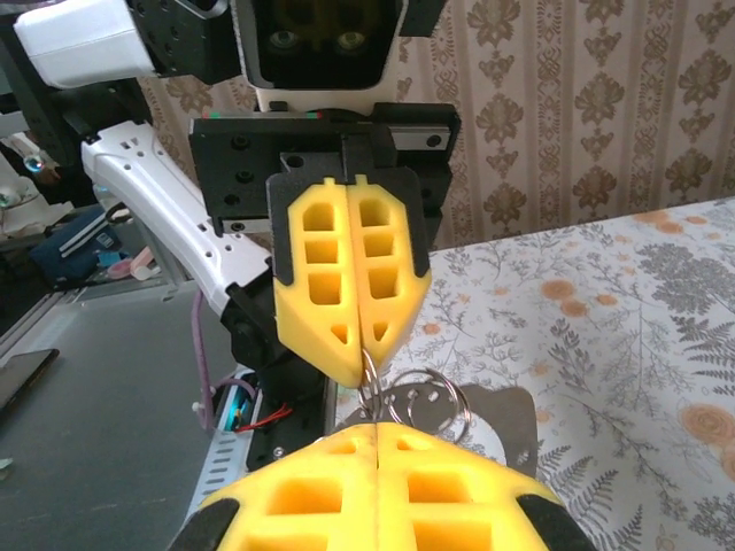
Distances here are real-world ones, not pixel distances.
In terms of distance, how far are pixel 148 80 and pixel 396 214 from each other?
2.035 ft

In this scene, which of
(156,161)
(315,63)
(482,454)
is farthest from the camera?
(156,161)

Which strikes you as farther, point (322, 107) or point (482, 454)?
point (482, 454)

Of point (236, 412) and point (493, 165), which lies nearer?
point (236, 412)

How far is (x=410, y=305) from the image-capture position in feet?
0.463

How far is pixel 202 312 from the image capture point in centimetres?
67.3

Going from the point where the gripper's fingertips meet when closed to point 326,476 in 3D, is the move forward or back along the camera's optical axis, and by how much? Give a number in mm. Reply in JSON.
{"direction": "back", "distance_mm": 23}

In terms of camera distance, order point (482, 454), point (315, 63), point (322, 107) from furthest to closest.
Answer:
point (482, 454) > point (322, 107) > point (315, 63)

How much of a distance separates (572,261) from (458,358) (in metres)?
0.226

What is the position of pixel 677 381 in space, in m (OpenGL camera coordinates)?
(0.278, -0.097, -0.403)

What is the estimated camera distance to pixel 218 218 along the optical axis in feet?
0.626

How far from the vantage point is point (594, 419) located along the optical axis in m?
0.389

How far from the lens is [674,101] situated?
63.6cm

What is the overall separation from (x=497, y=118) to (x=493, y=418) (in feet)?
1.434

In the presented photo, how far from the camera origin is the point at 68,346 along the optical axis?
0.674 metres

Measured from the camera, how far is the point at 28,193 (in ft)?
3.714

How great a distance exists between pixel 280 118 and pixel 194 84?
0.549 meters

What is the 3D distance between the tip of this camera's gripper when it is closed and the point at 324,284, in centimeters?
6.0

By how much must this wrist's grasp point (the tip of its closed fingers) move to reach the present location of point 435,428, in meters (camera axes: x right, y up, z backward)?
(0.059, -0.107, -0.323)

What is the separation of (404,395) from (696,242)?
1.402 ft

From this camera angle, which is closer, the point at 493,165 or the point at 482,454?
the point at 482,454

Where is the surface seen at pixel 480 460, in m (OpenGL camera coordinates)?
(0.018, -0.030, -0.073)

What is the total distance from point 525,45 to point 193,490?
0.659m

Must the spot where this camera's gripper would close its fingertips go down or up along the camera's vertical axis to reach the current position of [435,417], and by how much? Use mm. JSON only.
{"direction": "down", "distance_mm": 100}

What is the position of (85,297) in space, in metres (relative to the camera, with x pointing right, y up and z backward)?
(-0.513, -0.041, -0.799)

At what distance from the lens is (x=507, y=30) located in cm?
58.9

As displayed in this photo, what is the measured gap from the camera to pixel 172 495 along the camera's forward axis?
0.415 m
